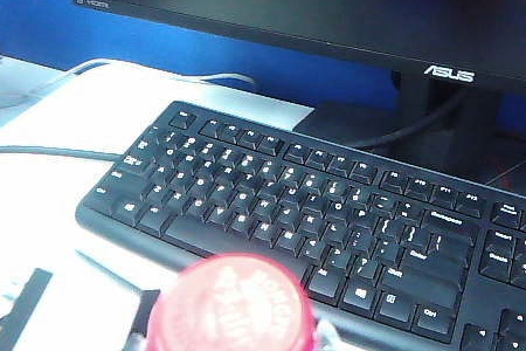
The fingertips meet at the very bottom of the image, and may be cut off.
What's the left-right, up-down, front-back correction to get the jaws on the red cap? (in meters)
0.001 metres to the right, then 0.005 metres up, then 0.002 metres back
my fingertips and the keyboard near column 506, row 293, less than 0.7 metres apart?
Options: No | Yes
Yes
